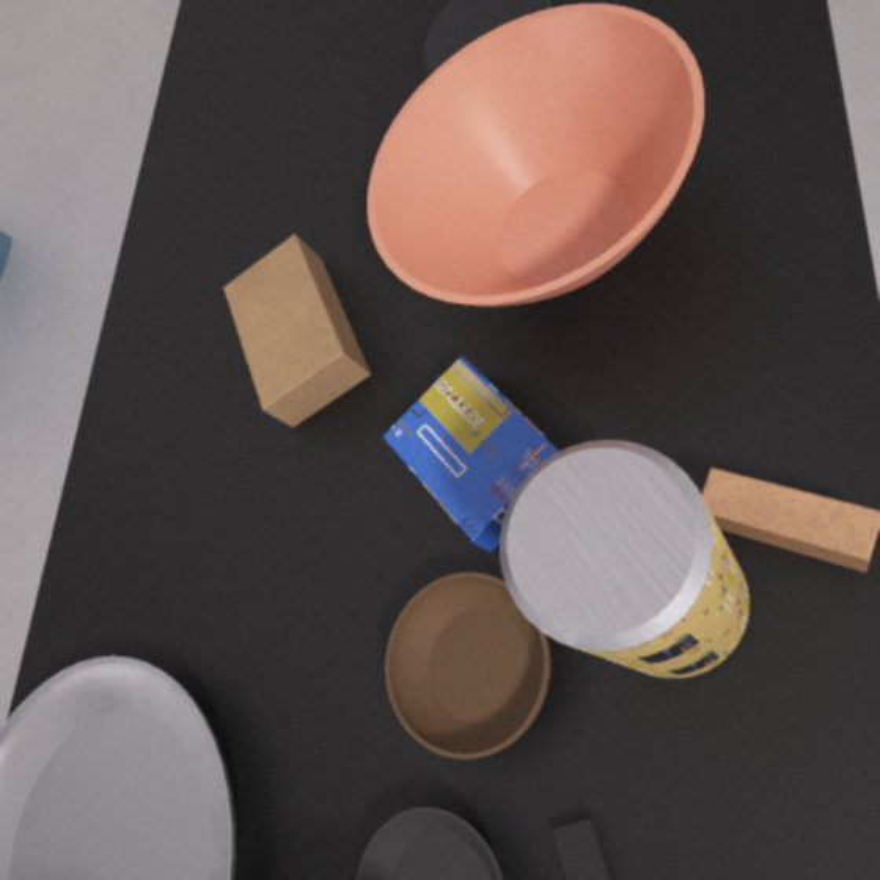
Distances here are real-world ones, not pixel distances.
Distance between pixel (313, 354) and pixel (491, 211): 132 millimetres
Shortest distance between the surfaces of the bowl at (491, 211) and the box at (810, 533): 97 millimetres
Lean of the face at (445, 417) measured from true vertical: 90°
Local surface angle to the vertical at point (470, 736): 49°
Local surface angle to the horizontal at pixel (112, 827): 0°
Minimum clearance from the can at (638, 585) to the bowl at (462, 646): 20 millimetres
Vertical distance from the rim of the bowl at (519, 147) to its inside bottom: 66 millimetres
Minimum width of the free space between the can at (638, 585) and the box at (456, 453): 43 millimetres
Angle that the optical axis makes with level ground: 56°
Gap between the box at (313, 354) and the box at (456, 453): 56 millimetres
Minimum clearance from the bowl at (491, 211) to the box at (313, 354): 67 millimetres
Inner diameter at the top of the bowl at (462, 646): 77 millimetres
